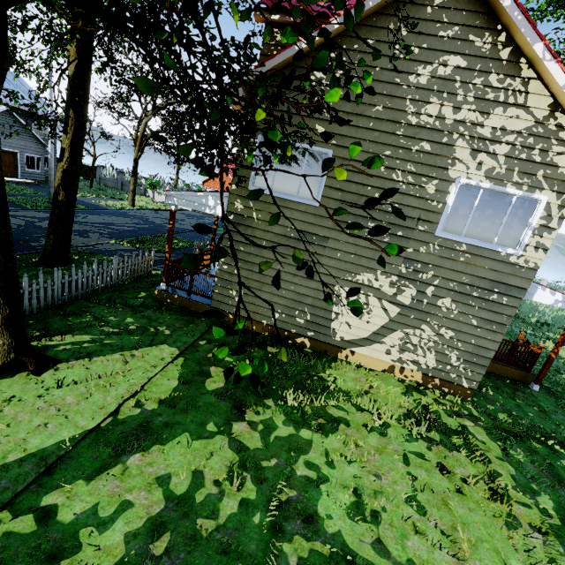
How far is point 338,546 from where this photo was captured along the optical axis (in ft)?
12.3

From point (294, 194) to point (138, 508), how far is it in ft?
22.9

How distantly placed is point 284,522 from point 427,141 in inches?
312

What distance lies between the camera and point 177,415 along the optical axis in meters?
5.15

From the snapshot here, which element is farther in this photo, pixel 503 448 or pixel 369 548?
pixel 503 448

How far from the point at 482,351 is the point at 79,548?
29.0ft

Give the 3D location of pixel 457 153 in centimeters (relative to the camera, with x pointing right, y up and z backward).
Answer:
(407, 301, -657)

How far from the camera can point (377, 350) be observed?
8.14 metres

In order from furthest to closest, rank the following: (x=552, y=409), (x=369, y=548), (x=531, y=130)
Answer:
(x=552, y=409), (x=531, y=130), (x=369, y=548)

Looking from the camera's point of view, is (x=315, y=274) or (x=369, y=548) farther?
(x=315, y=274)

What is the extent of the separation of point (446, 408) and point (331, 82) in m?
8.05

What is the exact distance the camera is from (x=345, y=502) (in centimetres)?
434

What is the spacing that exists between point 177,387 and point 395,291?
584 centimetres

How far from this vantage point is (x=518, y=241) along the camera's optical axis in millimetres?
6785

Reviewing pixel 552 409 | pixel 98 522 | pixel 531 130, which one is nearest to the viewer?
pixel 98 522

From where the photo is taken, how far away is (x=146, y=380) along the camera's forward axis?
18.9 feet

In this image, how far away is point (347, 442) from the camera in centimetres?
539

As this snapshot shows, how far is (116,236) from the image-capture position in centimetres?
1628

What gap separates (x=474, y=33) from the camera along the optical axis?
19.6 feet

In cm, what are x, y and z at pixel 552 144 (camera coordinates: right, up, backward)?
(587, 301, -615)

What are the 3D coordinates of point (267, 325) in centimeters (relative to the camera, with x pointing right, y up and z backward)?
(-48, -132, -871)

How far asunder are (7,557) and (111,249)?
12.8 metres

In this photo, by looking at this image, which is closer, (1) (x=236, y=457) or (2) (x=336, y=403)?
(1) (x=236, y=457)
